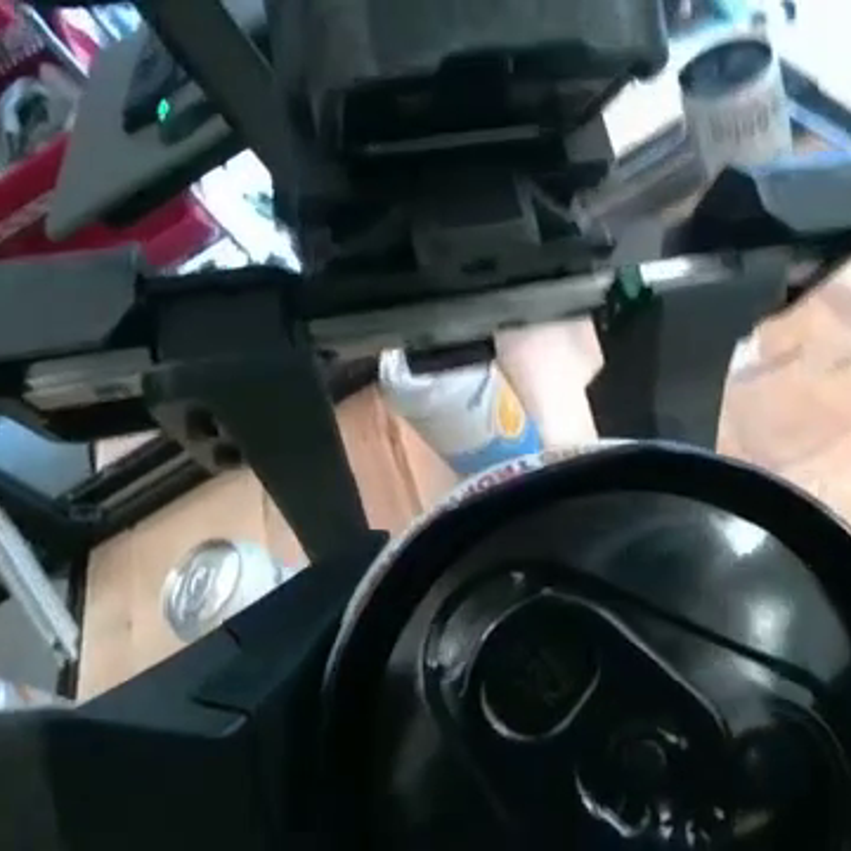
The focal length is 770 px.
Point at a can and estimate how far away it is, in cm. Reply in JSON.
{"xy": [230, 570], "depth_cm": 42.5}
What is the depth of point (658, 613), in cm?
7.3
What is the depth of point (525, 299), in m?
0.158
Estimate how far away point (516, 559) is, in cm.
7.6
